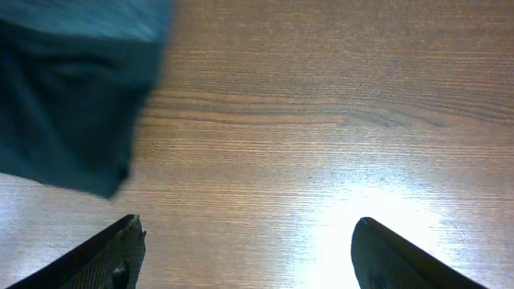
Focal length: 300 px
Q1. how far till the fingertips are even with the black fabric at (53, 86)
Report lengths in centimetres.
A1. 20.7 cm.

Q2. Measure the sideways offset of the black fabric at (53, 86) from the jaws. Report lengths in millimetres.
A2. 192 mm left.

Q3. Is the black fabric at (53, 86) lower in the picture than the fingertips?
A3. No.

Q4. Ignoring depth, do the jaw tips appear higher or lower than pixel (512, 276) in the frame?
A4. Higher.

